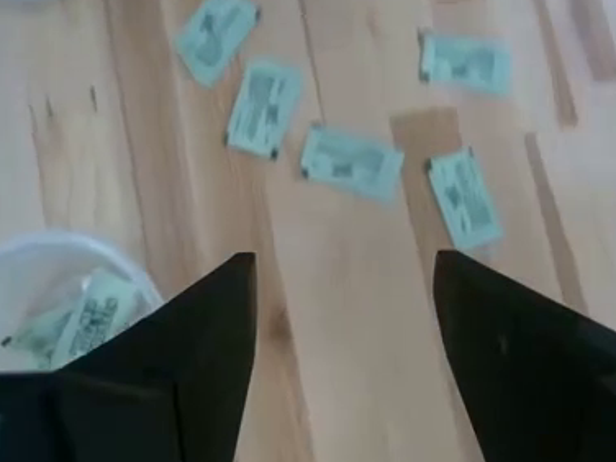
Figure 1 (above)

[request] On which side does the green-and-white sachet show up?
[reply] Right
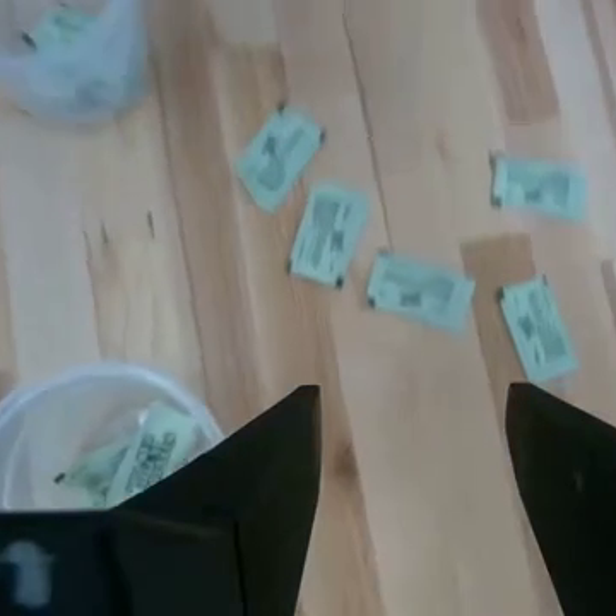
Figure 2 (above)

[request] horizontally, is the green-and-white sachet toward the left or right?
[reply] Right
